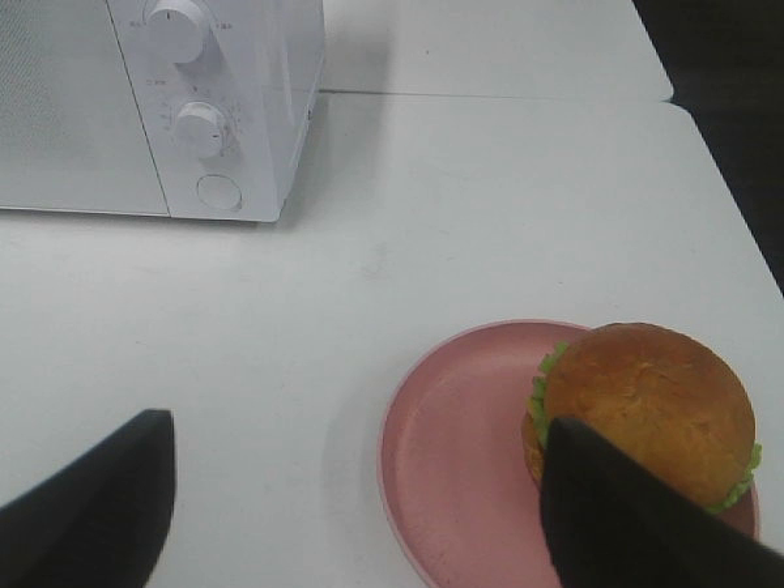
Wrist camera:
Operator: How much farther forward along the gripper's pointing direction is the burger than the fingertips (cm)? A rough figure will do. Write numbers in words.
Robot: Sixteen centimetres.
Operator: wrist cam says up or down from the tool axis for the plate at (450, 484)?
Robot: Down.
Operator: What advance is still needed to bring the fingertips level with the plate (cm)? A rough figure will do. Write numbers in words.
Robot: Twenty-two centimetres.
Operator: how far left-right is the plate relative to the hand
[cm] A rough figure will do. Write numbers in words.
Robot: Right: five centimetres.
